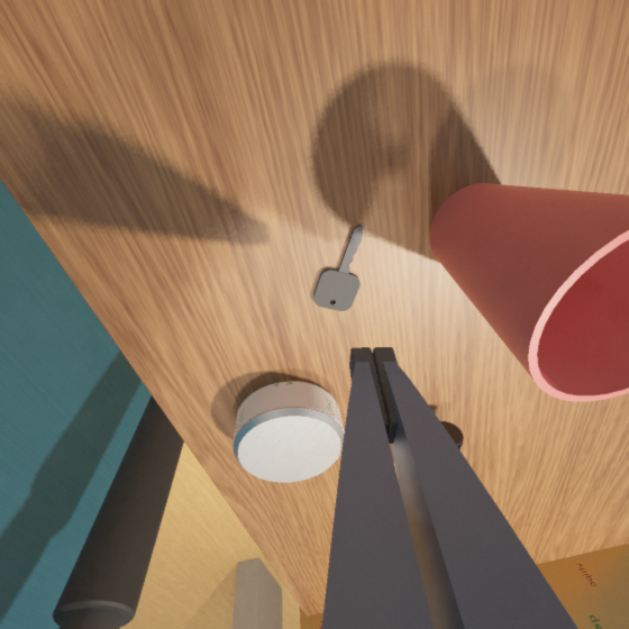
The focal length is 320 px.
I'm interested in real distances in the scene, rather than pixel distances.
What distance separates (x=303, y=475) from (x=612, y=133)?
0.989 ft

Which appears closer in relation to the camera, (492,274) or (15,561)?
(492,274)

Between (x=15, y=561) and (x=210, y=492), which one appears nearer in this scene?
(x=15, y=561)

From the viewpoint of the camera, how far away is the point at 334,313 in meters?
0.222

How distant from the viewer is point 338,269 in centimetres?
20.4

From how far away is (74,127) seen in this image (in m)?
0.153

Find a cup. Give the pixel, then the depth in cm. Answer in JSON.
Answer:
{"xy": [532, 270], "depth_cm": 10.9}

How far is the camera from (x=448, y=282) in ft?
0.719

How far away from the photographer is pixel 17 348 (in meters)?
0.513

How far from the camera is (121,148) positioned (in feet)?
0.522

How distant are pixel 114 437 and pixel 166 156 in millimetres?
704

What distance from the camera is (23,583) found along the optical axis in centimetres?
43.9

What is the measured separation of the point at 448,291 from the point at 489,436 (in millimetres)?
182

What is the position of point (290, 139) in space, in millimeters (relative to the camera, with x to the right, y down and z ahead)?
(-12, -90, 165)

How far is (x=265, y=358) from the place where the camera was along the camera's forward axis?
0.236 m

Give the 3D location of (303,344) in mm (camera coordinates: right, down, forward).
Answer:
(-8, 22, 233)

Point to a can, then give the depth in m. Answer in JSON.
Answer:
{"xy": [288, 431], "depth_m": 0.227}

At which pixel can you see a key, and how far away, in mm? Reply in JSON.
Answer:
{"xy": [339, 279], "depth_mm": 205}

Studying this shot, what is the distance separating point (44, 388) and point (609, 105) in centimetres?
76.0

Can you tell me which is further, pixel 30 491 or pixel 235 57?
pixel 30 491
